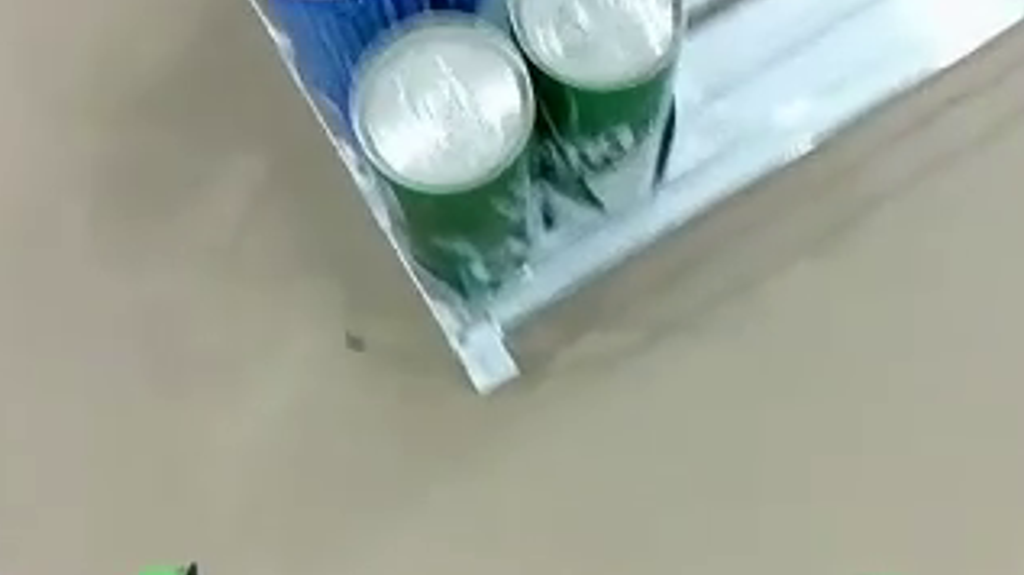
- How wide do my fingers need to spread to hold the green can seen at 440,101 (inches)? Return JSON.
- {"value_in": 1.8}
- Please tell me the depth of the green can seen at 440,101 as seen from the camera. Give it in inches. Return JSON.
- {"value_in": 13.0}
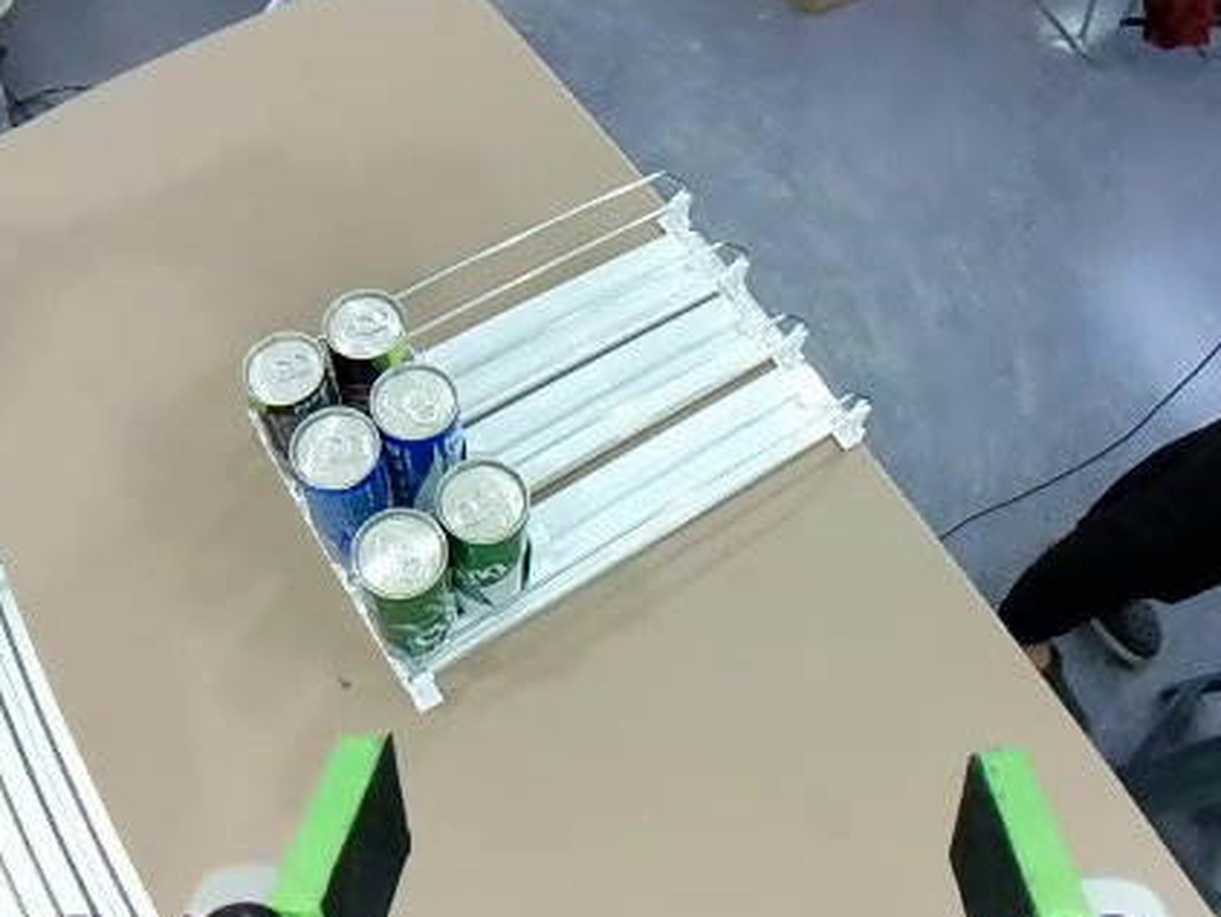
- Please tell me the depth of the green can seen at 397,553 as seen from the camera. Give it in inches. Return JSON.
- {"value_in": 21.5}
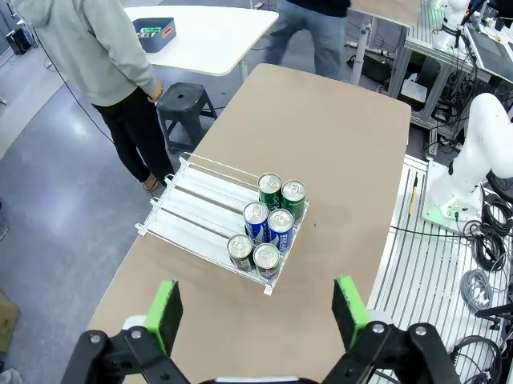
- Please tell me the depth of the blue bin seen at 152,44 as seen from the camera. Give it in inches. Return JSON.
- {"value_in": 44.8}
